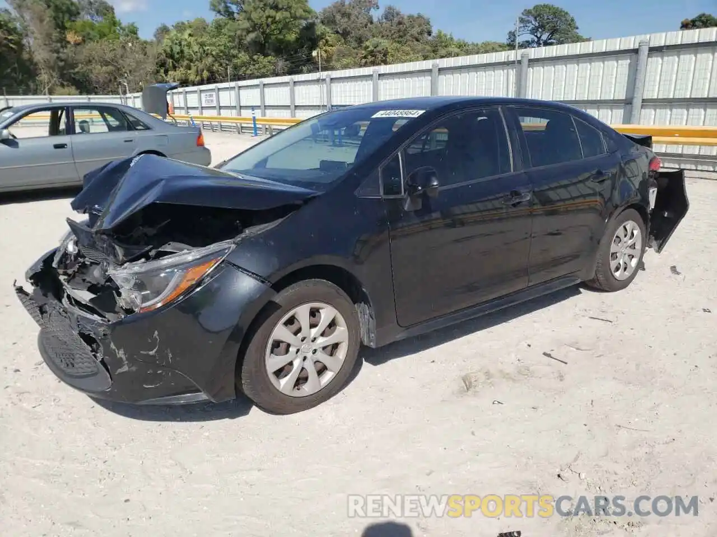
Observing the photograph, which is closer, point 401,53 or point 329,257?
point 329,257

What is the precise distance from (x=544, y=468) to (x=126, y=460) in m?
2.02

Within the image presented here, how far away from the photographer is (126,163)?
3480 mm

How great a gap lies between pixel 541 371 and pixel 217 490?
82.3 inches

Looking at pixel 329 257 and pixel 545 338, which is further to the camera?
pixel 545 338

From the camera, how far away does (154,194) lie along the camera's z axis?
2740 mm

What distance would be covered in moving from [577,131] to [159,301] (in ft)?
11.1

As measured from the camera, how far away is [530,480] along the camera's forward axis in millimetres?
2555

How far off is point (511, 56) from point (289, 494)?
13.3 meters

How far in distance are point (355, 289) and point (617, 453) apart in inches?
61.9

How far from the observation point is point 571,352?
376 cm

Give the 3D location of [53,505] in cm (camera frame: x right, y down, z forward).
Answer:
(-133, 104, 242)

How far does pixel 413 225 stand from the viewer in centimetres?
324

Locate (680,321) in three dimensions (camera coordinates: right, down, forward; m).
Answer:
(2.44, 0.40, 4.20)

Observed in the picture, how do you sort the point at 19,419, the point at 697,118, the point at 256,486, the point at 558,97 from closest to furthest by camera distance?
the point at 256,486 < the point at 19,419 < the point at 697,118 < the point at 558,97

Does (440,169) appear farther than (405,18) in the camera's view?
No

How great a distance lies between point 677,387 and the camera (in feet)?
10.8

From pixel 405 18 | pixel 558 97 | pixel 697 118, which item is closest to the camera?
pixel 697 118

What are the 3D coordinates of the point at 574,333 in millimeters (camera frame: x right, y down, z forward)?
(1573, 471, 4043)

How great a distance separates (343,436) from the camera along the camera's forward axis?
288 cm

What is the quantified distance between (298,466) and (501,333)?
196 centimetres

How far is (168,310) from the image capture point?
8.46 ft

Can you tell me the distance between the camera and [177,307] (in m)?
2.58
